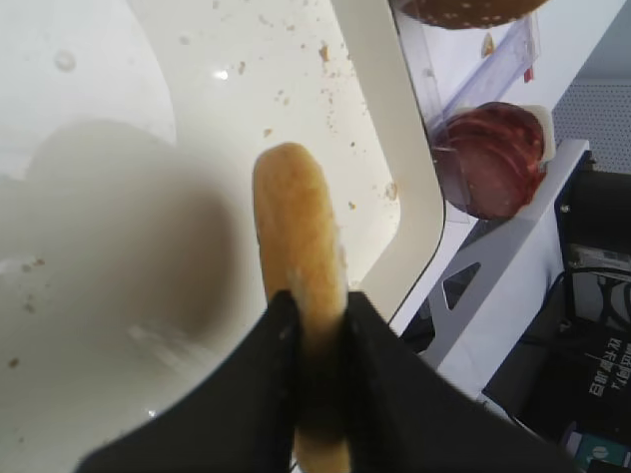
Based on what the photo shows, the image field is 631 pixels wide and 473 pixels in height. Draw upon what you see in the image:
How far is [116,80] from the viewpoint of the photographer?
152 millimetres

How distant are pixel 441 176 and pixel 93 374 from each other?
197 millimetres

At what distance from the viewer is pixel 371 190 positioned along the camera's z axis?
263mm

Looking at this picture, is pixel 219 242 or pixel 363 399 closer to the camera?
pixel 363 399

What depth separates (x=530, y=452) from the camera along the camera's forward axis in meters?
0.056

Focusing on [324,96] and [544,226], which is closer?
[324,96]

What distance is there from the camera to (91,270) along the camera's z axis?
160 millimetres

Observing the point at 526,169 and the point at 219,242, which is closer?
the point at 219,242

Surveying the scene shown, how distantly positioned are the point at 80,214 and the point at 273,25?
0.338ft

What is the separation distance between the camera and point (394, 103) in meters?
0.239

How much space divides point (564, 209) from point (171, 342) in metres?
0.361

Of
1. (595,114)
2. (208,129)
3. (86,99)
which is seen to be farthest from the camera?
(595,114)

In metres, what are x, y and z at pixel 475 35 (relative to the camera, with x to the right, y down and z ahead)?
(0.103, -0.130, 0.312)

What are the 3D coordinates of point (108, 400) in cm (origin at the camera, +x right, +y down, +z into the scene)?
(-7.2, 5.7, 17.5)

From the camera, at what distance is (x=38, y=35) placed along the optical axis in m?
0.135

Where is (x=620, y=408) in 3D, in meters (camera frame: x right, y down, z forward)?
(1.537, 0.866, 2.518)

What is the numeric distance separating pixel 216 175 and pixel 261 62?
0.049 meters

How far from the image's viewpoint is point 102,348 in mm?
168

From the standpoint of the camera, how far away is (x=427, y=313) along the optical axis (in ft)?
1.666

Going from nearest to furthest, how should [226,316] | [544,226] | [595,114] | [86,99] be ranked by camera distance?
[86,99] → [226,316] → [544,226] → [595,114]

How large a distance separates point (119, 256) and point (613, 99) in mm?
1860

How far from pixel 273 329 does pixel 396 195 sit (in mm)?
196

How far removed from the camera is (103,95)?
151 millimetres
